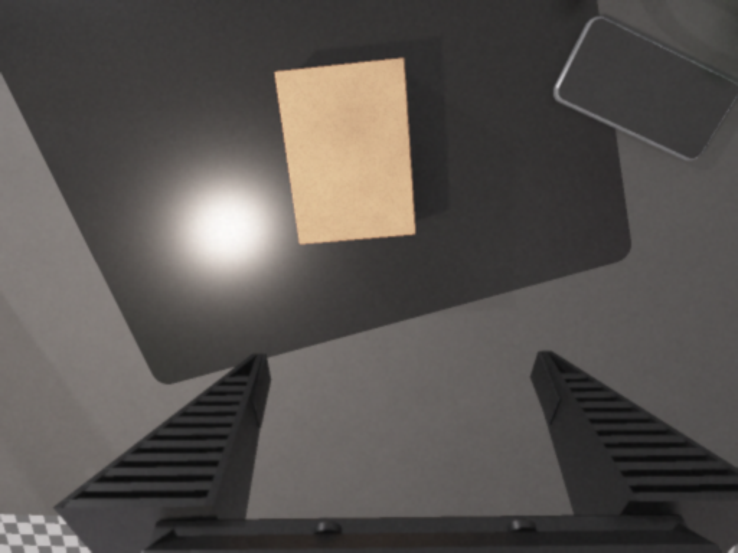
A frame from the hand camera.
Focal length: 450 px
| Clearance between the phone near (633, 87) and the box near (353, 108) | 134 millimetres |
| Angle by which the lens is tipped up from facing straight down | 17 degrees |
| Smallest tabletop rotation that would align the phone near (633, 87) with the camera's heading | 72 degrees |
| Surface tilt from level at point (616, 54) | 0 degrees |
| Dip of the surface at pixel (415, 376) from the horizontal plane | 0 degrees |
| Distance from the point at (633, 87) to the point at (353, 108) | 248 millimetres |
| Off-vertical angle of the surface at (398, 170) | 90 degrees |
